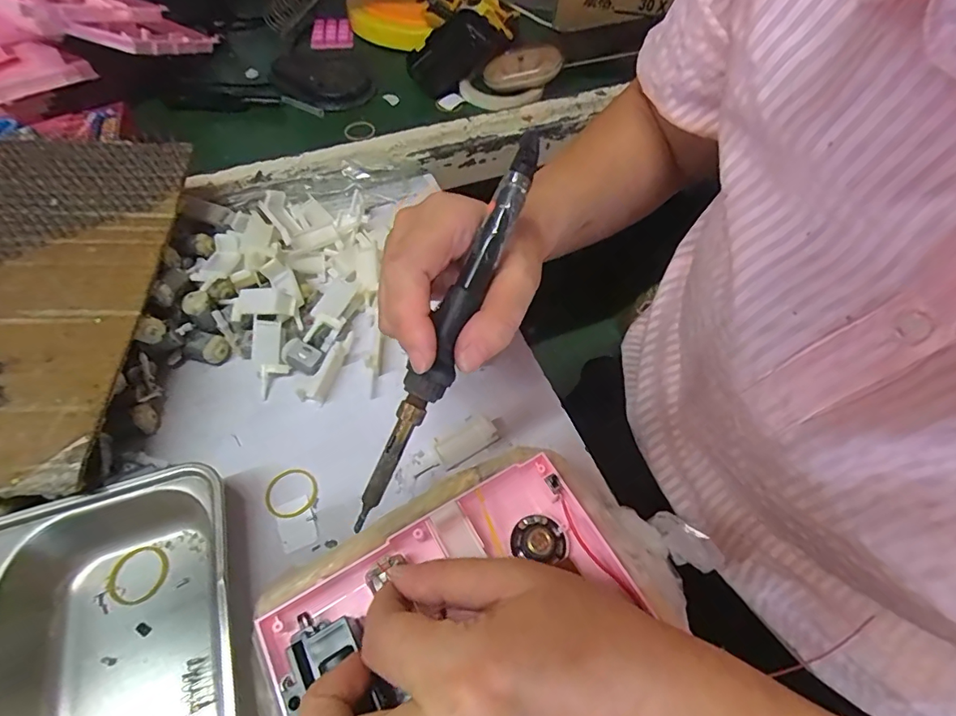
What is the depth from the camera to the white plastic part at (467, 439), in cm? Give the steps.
Edges: (438, 457), (494, 424)
Real span across the line of sight ≈ 4.3 cm
Span in pixels = √((494 - 438)² + (457 - 424)²) = 65 px
Focal length ≈ 480 px
Depth = focal length × real span / span in pixels = 480 × 4.3 / 65 = 31.8 cm
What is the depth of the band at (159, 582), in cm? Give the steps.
Edges: (108, 575), (168, 575)
Real span across the line of sight ≈ 3.3 cm
Span in pixels = 168 - 108 = 60 px
Depth = focal length × real span / span in pixels = 480 × 3.3 / 60 = 26.4 cm
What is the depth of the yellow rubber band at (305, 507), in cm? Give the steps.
Edges: (264, 493), (318, 493)
Real span across the line of sight ≈ 3.3 cm
Span in pixels = 318 - 264 = 54 px
Depth = focal length × real span / span in pixels = 480 × 3.3 / 54 = 29.3 cm
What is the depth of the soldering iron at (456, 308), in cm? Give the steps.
Edges: (537, 147), (355, 533)
Real span across the line of sight ≈ 19.2 cm
Span in pixels = √((537 - 355)² + (533 - 147)²) = 427 px
Depth = focal length × real span / span in pixels = 480 × 19.2 / 427 = 21.6 cm
